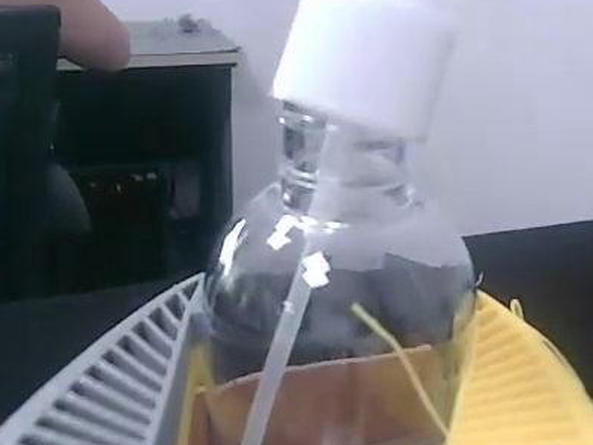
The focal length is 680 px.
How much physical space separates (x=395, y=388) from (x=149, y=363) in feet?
0.12

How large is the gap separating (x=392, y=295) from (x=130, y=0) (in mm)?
2070

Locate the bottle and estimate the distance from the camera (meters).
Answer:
(337, 263), 0.104 meters

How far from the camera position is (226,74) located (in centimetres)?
174.2

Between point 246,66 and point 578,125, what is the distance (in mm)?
1026

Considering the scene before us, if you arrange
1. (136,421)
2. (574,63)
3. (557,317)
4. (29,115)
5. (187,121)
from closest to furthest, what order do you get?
(136,421), (557,317), (29,115), (574,63), (187,121)

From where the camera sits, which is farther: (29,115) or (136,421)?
(29,115)

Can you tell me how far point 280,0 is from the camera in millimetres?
1674

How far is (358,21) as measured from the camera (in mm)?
95

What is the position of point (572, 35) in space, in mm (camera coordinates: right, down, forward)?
(400, -271, 971)

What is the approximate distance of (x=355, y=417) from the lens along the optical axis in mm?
106

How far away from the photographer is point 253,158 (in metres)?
1.90

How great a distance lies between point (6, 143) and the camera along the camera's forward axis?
2.288 ft

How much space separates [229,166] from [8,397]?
1.48 m

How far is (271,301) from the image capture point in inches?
4.19

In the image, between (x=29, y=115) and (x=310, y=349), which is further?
(x=29, y=115)

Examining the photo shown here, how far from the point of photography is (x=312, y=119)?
0.333 feet

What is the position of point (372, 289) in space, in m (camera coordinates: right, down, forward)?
(0.011, 0.010, 0.103)
